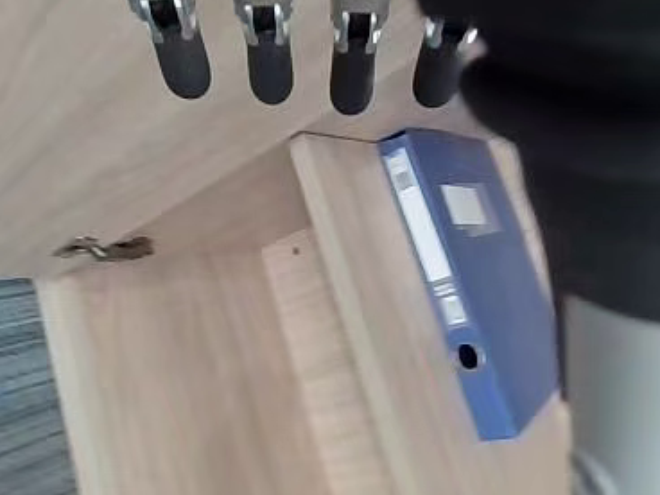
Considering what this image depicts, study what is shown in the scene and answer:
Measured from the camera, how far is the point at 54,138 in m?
0.37

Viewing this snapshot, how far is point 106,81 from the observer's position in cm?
32.3

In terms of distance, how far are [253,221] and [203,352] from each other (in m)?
0.19

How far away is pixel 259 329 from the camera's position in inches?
30.25

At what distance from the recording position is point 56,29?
0.909ft

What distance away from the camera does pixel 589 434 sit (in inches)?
3.18

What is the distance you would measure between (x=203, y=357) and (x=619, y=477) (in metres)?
0.64

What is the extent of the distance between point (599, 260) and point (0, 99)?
0.35 m

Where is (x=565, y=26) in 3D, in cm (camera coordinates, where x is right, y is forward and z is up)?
(2.2, 5.4, 2.1)

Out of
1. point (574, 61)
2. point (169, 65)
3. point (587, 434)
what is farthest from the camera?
point (169, 65)

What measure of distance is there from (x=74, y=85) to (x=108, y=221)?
0.24 m

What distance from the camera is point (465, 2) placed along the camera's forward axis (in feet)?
0.21

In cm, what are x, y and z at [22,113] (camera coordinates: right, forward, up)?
(-19.4, 33.8, 8.4)

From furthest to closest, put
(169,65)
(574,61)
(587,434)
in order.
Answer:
(169,65) → (587,434) → (574,61)

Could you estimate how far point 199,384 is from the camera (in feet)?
2.19

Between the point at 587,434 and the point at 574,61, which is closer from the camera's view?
the point at 574,61

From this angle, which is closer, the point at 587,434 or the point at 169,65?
the point at 587,434

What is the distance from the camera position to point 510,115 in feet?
0.21

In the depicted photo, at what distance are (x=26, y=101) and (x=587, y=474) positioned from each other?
0.35 meters

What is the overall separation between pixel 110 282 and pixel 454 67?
56.1 centimetres

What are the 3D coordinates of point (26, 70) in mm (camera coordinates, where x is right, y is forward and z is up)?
(-171, 301, 99)

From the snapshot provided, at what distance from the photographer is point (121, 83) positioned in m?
0.33
